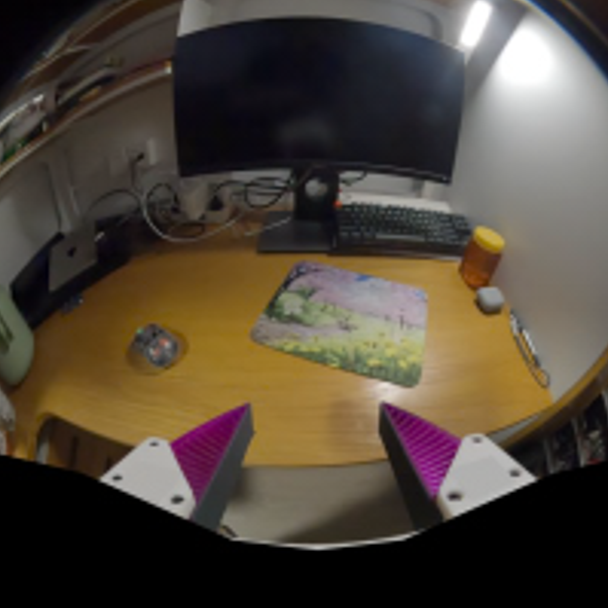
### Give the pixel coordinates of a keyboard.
398,224

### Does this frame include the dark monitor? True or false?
True

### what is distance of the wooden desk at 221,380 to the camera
About 353 millimetres

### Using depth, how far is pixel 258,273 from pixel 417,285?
About 316 millimetres

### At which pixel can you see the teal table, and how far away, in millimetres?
No teal table visible

